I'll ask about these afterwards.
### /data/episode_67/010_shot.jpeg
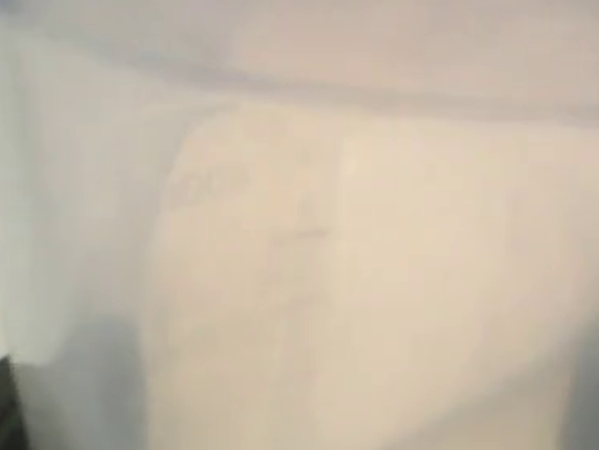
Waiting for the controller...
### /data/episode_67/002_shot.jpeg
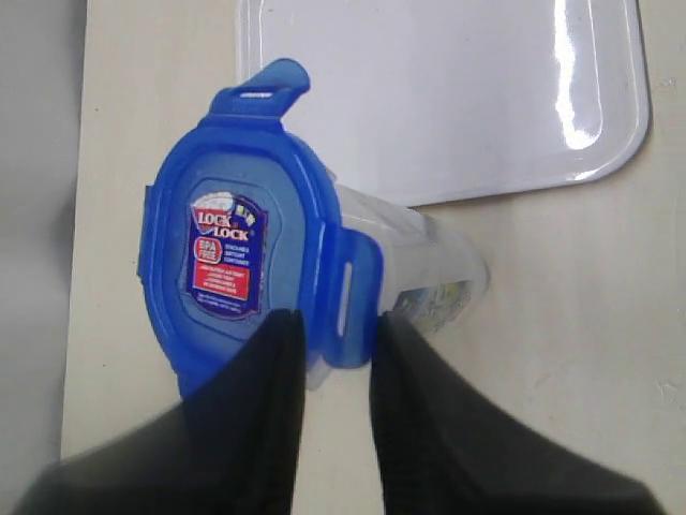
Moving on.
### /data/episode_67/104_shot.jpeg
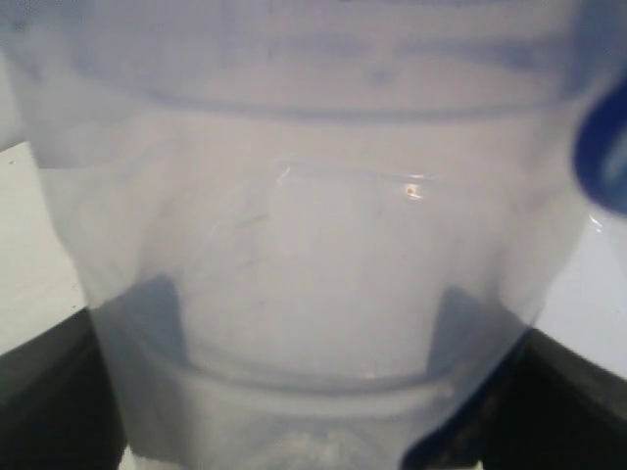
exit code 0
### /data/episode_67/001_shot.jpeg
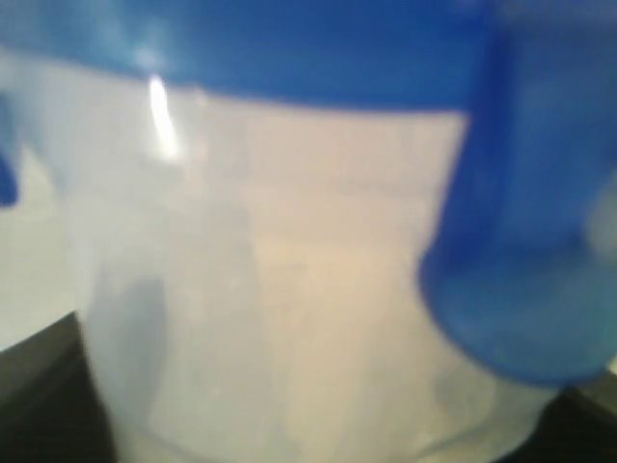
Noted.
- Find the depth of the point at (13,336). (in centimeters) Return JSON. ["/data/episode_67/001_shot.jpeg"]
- {"result_cm": 36.0}
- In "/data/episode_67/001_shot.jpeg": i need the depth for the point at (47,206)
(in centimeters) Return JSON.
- {"result_cm": 37.2}
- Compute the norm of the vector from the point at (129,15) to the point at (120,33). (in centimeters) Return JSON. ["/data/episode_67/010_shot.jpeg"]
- {"result_cm": 0.8}
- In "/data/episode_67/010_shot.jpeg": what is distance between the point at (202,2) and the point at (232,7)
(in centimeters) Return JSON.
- {"result_cm": 1.2}
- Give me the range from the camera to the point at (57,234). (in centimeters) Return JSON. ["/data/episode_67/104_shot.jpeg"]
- {"result_cm": 30.2}
